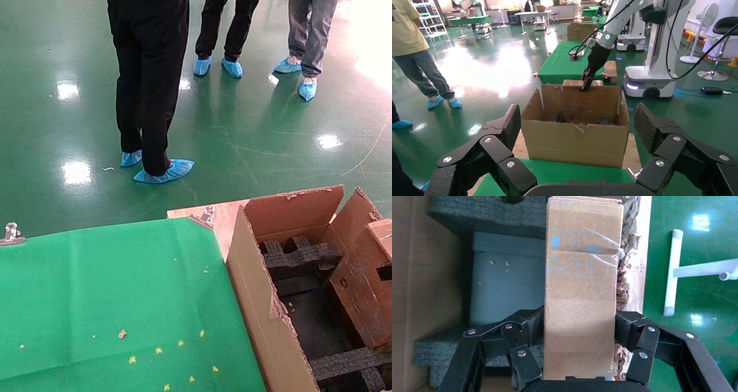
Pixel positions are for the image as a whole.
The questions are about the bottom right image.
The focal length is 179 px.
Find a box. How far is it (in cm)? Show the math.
Position in the image: (580, 298)
Opposite edges: (545, 287), (615, 289)
Size in pixels = √((615 - 545)² + (289 - 287)²) = 70 px
Real size ≈ 5.0 cm
Distance = focal length · real size / size in pixels = 179 · 5.0 / 70 = 12.8 cm
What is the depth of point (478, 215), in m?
0.306
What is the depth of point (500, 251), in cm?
38.5
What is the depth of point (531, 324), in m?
0.120
